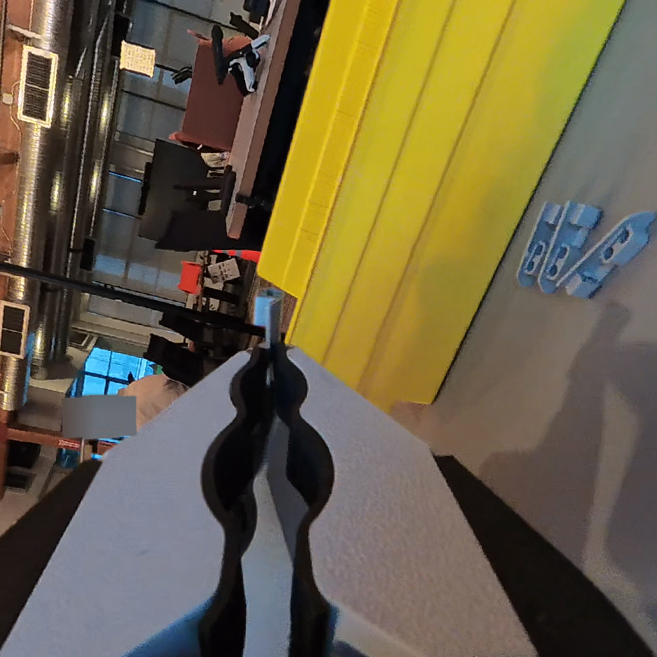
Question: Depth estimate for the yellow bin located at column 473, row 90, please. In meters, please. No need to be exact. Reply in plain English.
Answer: In camera coordinates, the yellow bin located at column 473, row 90 has a depth of 0.28 meters.

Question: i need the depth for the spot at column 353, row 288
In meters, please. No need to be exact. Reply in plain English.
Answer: The image puts the spot at column 353, row 288 at a depth of 0.30 meters.

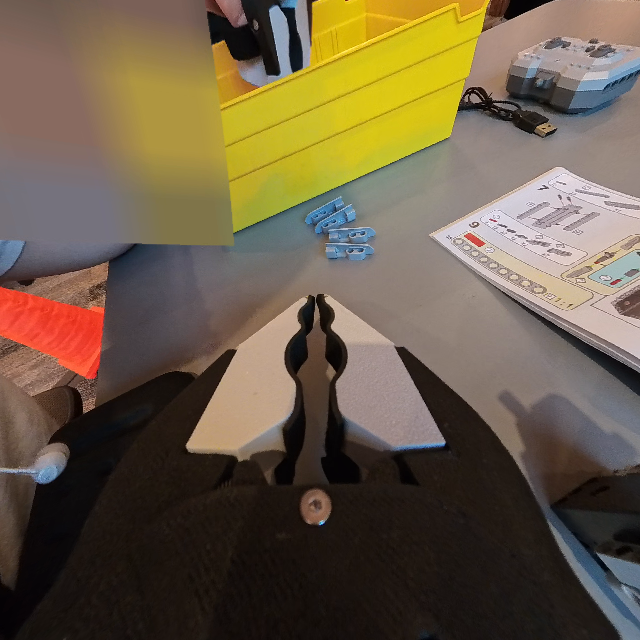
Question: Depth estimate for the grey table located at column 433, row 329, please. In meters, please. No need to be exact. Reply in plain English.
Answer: In camera coordinates, the grey table located at column 433, row 329 has a depth of 0.17 meters.

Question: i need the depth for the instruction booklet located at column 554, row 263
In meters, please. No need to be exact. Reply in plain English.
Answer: The image puts the instruction booklet located at column 554, row 263 at a depth of 0.17 meters.

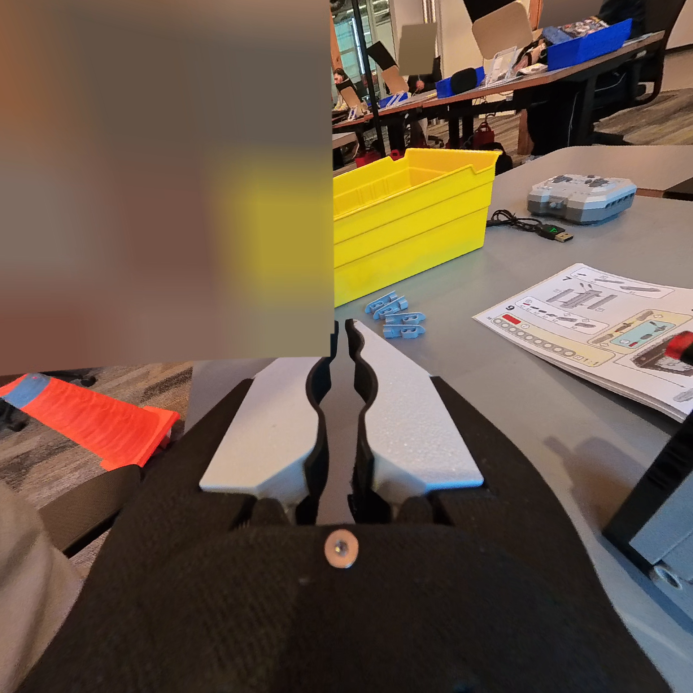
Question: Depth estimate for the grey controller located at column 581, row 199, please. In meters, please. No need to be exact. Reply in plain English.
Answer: In camera coordinates, the grey controller located at column 581, row 199 has a depth of 0.33 meters.

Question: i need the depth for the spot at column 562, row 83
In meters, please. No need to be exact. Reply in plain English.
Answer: The image puts the spot at column 562, row 83 at a depth of 1.64 meters.

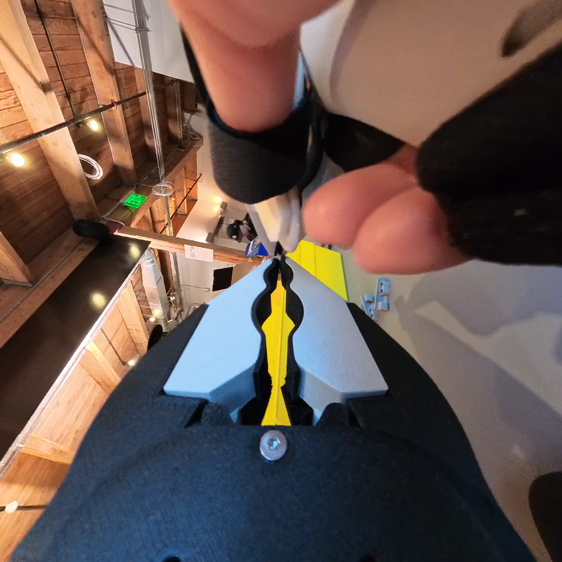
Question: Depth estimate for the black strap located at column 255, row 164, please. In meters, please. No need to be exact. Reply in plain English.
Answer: In camera coordinates, the black strap located at column 255, row 164 has a depth of 0.07 meters.

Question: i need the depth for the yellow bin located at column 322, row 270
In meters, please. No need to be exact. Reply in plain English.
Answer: The image puts the yellow bin located at column 322, row 270 at a depth of 0.37 meters.

